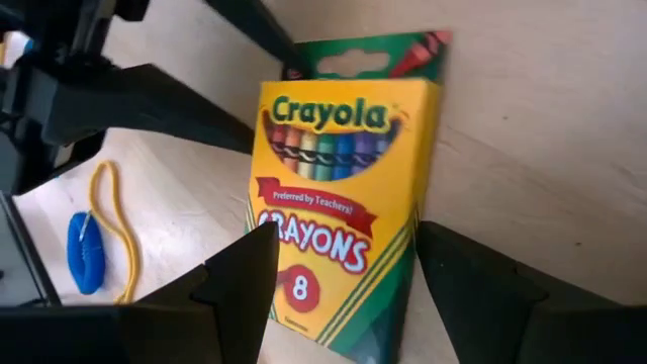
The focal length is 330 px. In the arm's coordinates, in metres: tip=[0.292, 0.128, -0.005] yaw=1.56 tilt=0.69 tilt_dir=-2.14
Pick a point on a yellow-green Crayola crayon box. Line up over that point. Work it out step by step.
Yellow-green Crayola crayon box: pixel (339, 203)
Where the gripper would land: (358, 234)
Offset right in the picture ~ -0.007 m
Offset up in the picture ~ 0.010 m
Picture right, in the arm's axes = (cos(yaw), sin(yaw)) = (cos(1.56), sin(1.56)) = (0.011, 1.000)
Picture up, in the arm's axes = (-sin(yaw), cos(yaw)) = (-1.000, 0.011)
Move = offset right * picture right + offset up * picture up = -0.007 * (0.011, 1.000) + 0.010 * (-1.000, 0.011) = (-0.010, -0.007) m
Target = tip + move = (0.292, 0.128) + (-0.010, -0.007) = (0.282, 0.121) m
Length of the move = sqrt((-0.010)**2 + (-0.007)**2) = 0.012 m
Lined up before the move (within 0.02 m)? 0.012 < 0.02, so yes
